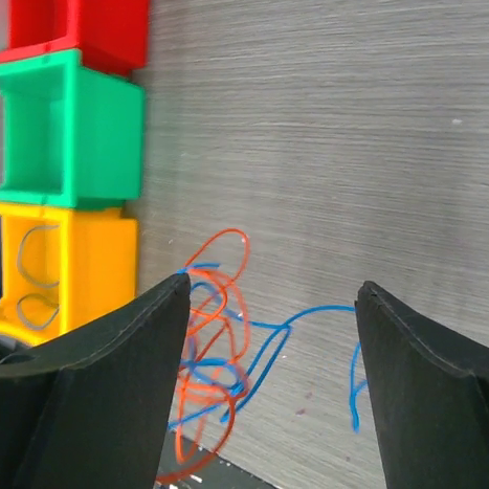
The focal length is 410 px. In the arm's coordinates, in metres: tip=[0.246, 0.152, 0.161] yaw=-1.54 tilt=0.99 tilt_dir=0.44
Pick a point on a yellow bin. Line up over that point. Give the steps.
Yellow bin: at (69, 259)
Going straight down, the gripper lands at: (386, 265)
Error right in the image ≈ -0.224 m
Error up in the image ≈ -0.001 m
Image right, in the arm's axes = (cos(yaw), sin(yaw)) = (cos(-1.54), sin(-1.54)) = (0.031, -1.000)
Image up, in the arm's axes = (-sin(yaw), cos(yaw)) = (1.000, 0.031)
Move = error right × image right + error up × image up = -0.224 × (0.031, -1.000) + (-0.001) × (1.000, 0.031) = (-0.008, 0.224) m
Goal = tip + move = (0.246, 0.152) + (-0.008, 0.224) = (0.238, 0.376) m
Distance to move = √((-0.008)² + 0.224²) = 0.224 m
Lined up before the move (within 0.02 m)? 0.224 ≥ 0.02, so no
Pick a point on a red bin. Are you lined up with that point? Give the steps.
Red bin: at (102, 22)
Going straight down, the gripper lands at: (386, 265)
Error right in the image ≈ -0.211 m
Error up in the image ≈ 0.189 m
Image right, in the arm's axes = (cos(yaw), sin(yaw)) = (cos(-1.54), sin(-1.54)) = (0.031, -1.000)
Image up, in the arm's axes = (-sin(yaw), cos(yaw)) = (1.000, 0.031)
Move = error right × image right + error up × image up = -0.211 × (0.031, -1.000) + 0.189 × (1.000, 0.031) = (0.182, 0.217) m
Goal = tip + move = (0.246, 0.152) + (0.182, 0.217) = (0.428, 0.369) m
Distance to move = √(0.182² + 0.217²) = 0.283 m
Lined up (within 0.02 m)? 0.283 ≥ 0.02, so no
